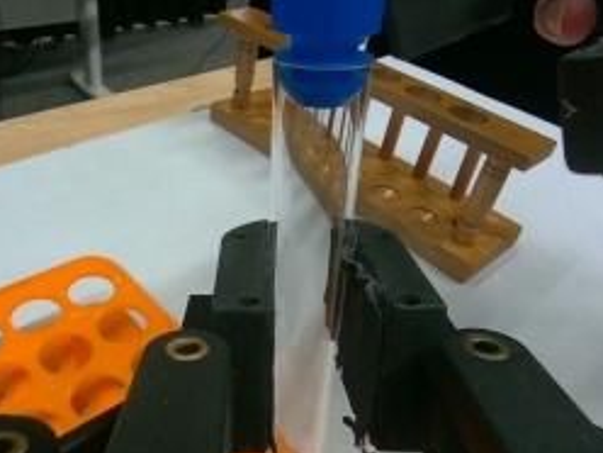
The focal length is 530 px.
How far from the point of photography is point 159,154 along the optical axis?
0.38 meters

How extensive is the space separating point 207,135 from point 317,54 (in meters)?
0.36

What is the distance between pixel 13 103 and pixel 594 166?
1.88 m

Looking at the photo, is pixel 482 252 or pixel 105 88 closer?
pixel 482 252

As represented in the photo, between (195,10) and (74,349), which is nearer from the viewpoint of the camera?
(74,349)

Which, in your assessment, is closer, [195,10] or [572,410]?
[572,410]

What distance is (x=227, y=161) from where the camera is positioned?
386 mm

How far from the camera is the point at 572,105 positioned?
99mm

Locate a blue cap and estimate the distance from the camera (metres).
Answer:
(329, 13), 0.062 metres

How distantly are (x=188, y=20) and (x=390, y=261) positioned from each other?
2722 millimetres

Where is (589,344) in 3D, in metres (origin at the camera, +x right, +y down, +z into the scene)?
(0.156, 0.065, 0.297)

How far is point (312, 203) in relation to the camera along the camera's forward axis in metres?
0.07

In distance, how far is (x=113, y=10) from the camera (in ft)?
7.16

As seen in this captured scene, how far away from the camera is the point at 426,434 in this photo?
0.08 metres

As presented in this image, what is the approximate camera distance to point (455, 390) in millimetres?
68

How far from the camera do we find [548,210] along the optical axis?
0.41m

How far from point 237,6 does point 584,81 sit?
2.88 m

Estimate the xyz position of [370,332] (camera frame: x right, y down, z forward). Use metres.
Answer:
(0.010, 0.016, 0.080)
